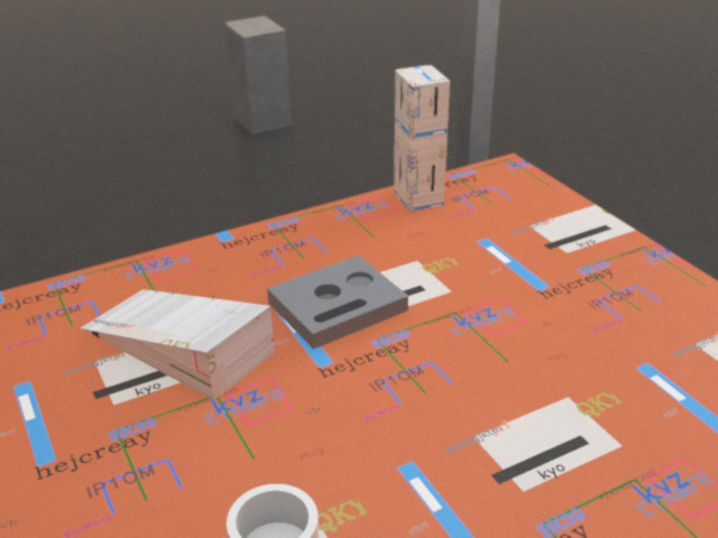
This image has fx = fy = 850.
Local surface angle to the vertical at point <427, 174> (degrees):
0°
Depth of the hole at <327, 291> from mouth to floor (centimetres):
1.0 cm
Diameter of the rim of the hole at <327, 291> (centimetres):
2.2 cm
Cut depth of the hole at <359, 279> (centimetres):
0.5 cm
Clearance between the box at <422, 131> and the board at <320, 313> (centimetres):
11.0 cm
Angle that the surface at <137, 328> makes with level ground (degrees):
17°
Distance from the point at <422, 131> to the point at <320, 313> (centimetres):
21.5 cm
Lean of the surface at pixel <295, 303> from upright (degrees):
90°
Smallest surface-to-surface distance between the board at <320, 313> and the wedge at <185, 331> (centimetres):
2.6 cm
